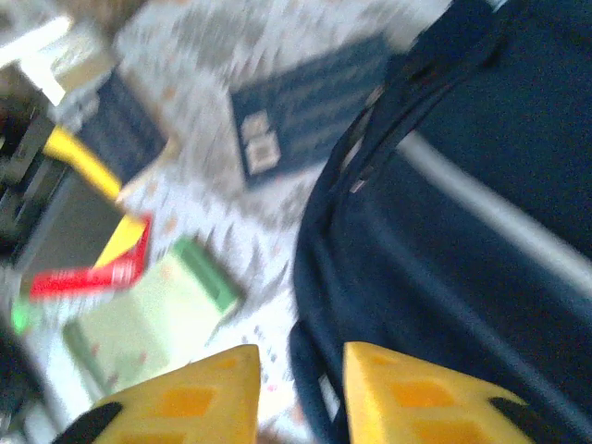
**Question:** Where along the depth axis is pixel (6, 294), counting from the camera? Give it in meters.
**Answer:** 0.414m

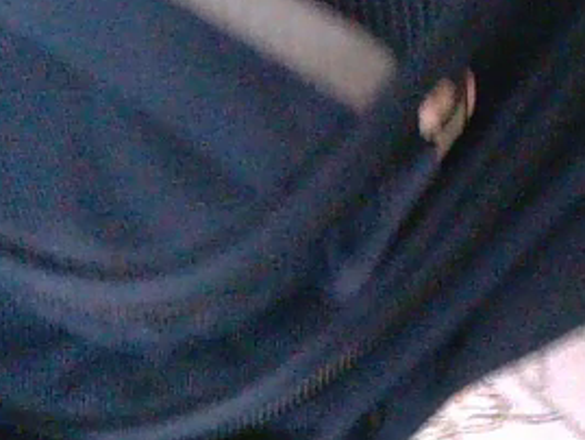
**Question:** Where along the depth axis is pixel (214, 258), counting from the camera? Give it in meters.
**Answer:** 0.135m

